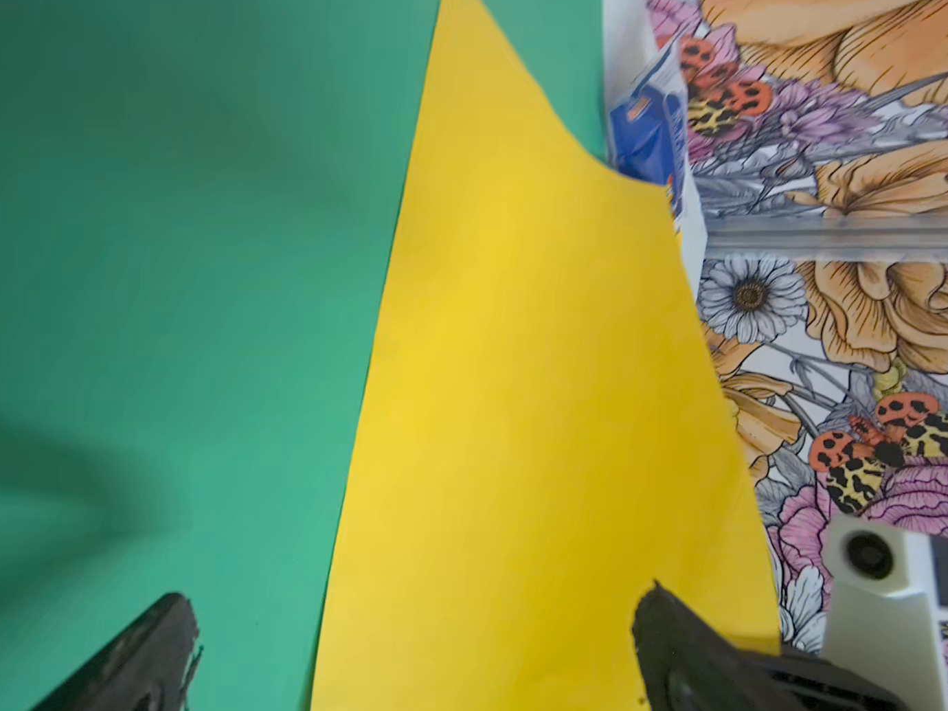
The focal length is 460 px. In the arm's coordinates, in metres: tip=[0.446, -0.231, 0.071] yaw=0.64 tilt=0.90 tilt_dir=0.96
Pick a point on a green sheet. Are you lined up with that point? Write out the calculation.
Green sheet: pixel (94, 159)
Where the gripper would land if lowered straight down: (262, 516)
Error right in the picture ≈ -0.029 m
Error up in the picture ≈ 0.086 m
Picture right, in the arm's axes = (cos(yaw), sin(yaw)) = (cos(0.64), sin(0.64)) = (0.802, 0.597)
Picture up, in the arm's axes = (-sin(yaw), cos(yaw)) = (-0.597, 0.802)
Move = error right × picture right + error up × picture up = -0.029 × (0.802, 0.597) + 0.086 × (-0.597, 0.802) = (-0.075, 0.052) m
New position = tip + move = (0.446, -0.231) + (-0.075, 0.052) = (0.371, -0.179) m
Length of the move = √((-0.075)² + 0.052²) = 0.091 m
Lined up (within 0.02 m)? 0.091 ≥ 0.02, so no
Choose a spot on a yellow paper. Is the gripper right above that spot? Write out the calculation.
Yellow paper: pixel (547, 408)
Where the gripper would land if lowered straight down: (262, 516)
Error right in the picture ≈ 0.158 m
Error up in the picture ≈ -0.008 m (as if seen from straight overhead; perspective puts the point's pixel above the landing spot)
Picture right, in the arm's axes = (cos(yaw), sin(yaw)) = (cos(0.64), sin(0.64)) = (0.802, 0.597)
Picture up, in the arm's axes = (-sin(yaw), cos(yaw)) = (-0.597, 0.802)
Move = error right × picture right + error up × picture up = 0.158 × (0.802, 0.597) + (-0.008) × (-0.597, 0.802) = (0.131, 0.088) m
New position = tip + move = (0.446, -0.231) + (0.131, 0.088) = (0.577, -0.143) m
Length of the move = √(0.131² + 0.088²) = 0.158 m
Lined up (within 0.02 m)? 0.158 ≥ 0.02, so no
